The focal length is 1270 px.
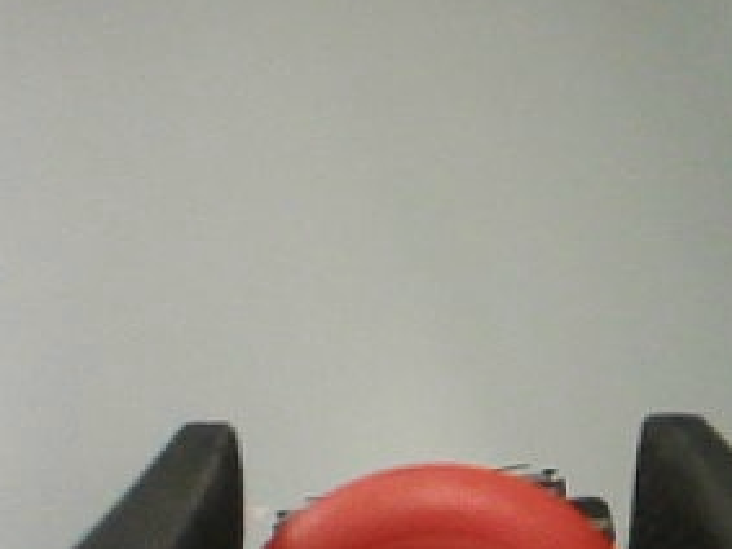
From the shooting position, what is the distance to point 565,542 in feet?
0.314

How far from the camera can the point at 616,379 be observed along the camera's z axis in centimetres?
150.2

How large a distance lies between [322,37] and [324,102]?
197 mm

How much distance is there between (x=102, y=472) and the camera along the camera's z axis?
4.878 ft

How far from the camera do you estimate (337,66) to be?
208.7 cm

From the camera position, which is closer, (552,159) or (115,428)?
(115,428)

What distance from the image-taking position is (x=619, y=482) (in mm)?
1390

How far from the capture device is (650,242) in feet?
5.497

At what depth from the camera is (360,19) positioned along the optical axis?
2190 mm

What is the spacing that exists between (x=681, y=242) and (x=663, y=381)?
0.255 m

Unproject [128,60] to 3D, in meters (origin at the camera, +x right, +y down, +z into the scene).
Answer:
(-0.400, -0.360, 2.163)

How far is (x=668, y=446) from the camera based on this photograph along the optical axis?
10.9cm

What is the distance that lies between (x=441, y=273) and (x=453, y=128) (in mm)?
329

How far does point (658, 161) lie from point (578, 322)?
0.349m

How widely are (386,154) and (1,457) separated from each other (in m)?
0.694

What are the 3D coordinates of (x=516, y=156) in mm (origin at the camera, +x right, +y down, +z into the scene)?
(219, -171, 1848)

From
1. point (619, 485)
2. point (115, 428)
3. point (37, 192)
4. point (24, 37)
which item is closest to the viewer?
point (619, 485)

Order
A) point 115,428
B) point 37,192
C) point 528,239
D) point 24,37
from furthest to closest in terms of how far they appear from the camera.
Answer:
point 24,37, point 37,192, point 528,239, point 115,428

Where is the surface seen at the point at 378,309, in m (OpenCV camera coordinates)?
(0.017, 0.044, 1.639)

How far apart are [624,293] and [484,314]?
0.180m

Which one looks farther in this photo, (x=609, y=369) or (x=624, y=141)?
(x=624, y=141)

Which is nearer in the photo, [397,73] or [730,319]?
[730,319]

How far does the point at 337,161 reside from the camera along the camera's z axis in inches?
74.18
